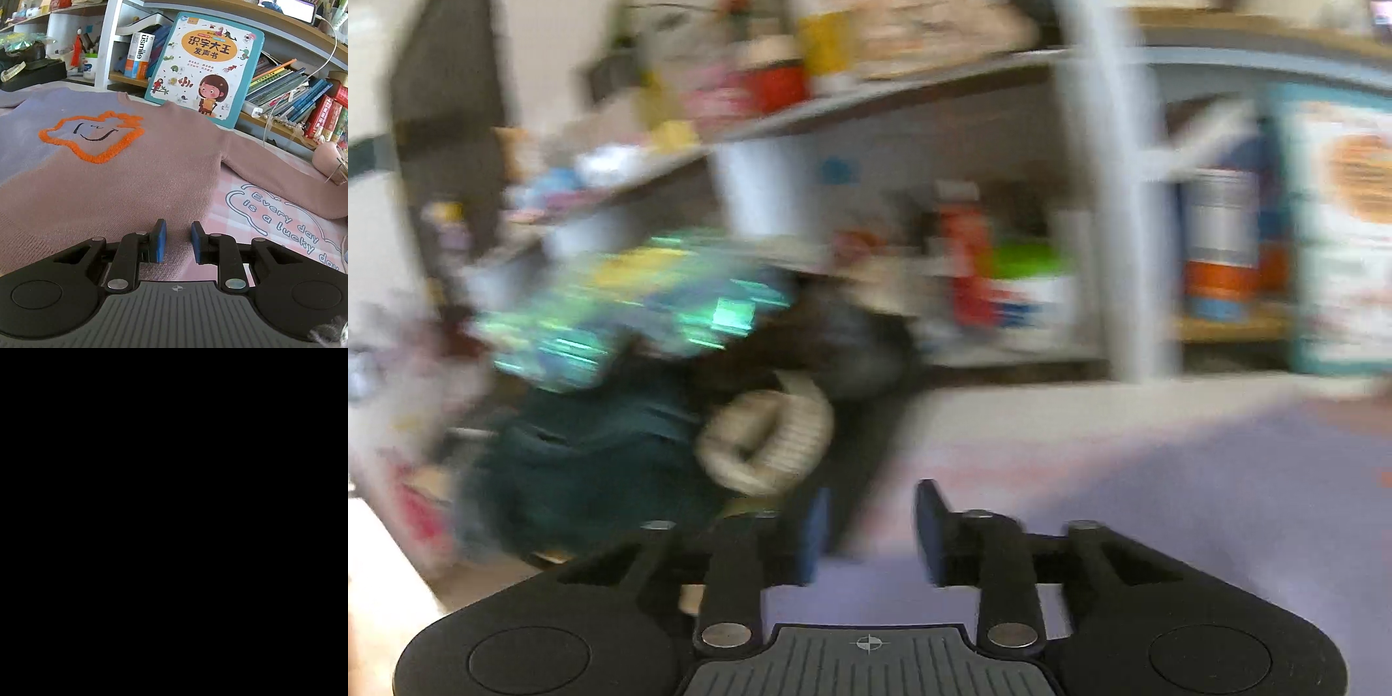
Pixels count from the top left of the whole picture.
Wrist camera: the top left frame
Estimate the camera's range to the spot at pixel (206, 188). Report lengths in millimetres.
223 mm.
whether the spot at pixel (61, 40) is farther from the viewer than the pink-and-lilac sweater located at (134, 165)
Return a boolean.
True
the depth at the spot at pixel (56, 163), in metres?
0.20 m.
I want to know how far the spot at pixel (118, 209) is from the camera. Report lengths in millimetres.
166 mm.
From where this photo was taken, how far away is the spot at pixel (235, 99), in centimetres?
45 cm.
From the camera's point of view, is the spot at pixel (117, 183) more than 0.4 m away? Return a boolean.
False
